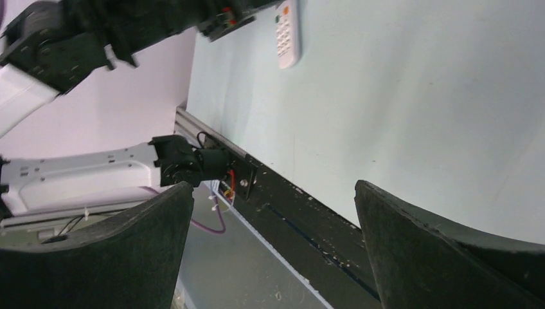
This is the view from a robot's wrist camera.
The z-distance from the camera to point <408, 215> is 0.09 meters.
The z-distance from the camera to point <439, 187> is 0.27 meters.
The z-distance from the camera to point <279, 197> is 0.45 meters.
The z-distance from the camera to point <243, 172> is 0.52 meters.
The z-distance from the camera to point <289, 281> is 0.44 meters.
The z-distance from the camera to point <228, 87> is 0.57 meters.
